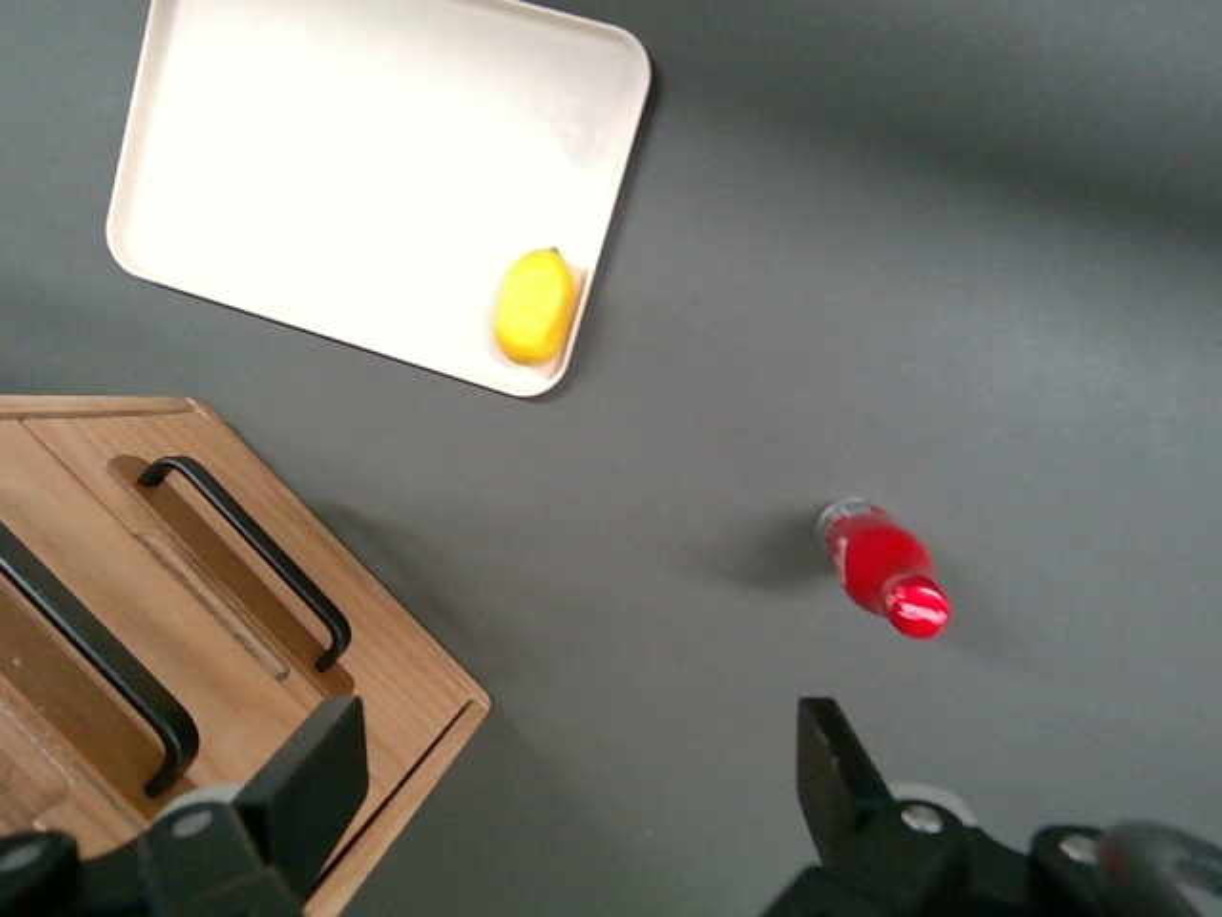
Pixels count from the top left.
What's the actual width across the small yellow fruit @ [537, 304]? 5.1 centimetres
Please tell me whether the red bottle @ [884, 568] or the small yellow fruit @ [537, 304] is farther from the camera. The small yellow fruit
Looking at this photo, what's the depth of the handle @ [210, 488]? 45.7 centimetres
Give me a length estimate for the small yellow fruit @ [537, 304]. 8.2 centimetres
